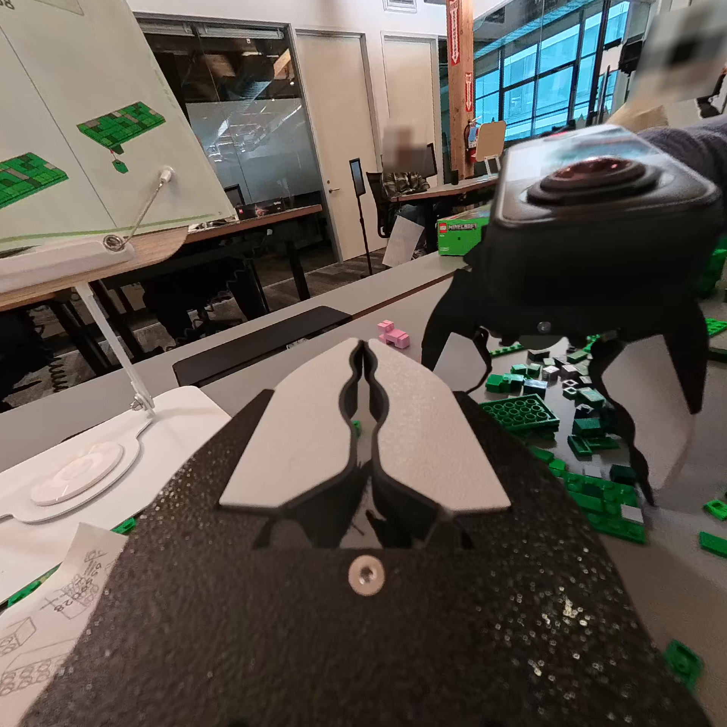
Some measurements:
Assess if the green set box seen at (460, 236) is at a larger distance from the camera than the sketched sheet seen at (51, 602). Reply YES or NO. YES
How far is the instruction booklet seen at (98, 130) to the white holder seen at (78, 472)? 26.6 cm
For this image, determine the depth of the instruction booklet seen at (98, 130). 22.8 cm
How do the white holder seen at (78, 472) and the point at (510, 29) compare, which is closer to the camera? The white holder seen at (78, 472)
Which is closer to the camera if you compare the point at (406, 92) and the point at (166, 139)? The point at (166, 139)
